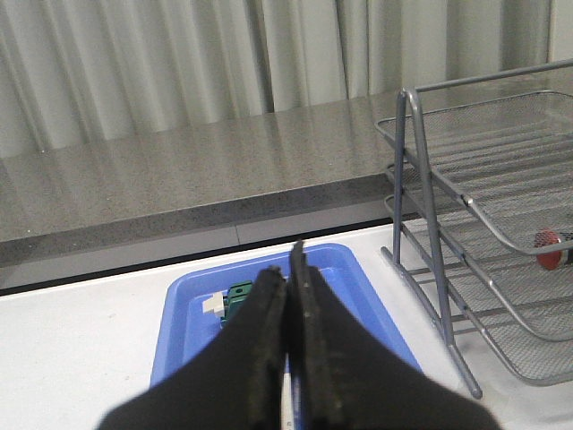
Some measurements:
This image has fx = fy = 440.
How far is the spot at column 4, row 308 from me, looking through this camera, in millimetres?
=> roughly 684 millimetres
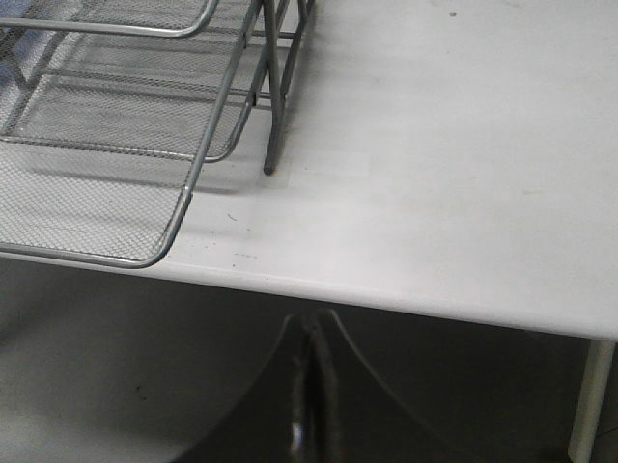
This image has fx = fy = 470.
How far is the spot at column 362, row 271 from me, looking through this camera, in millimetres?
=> roughly 402 millimetres
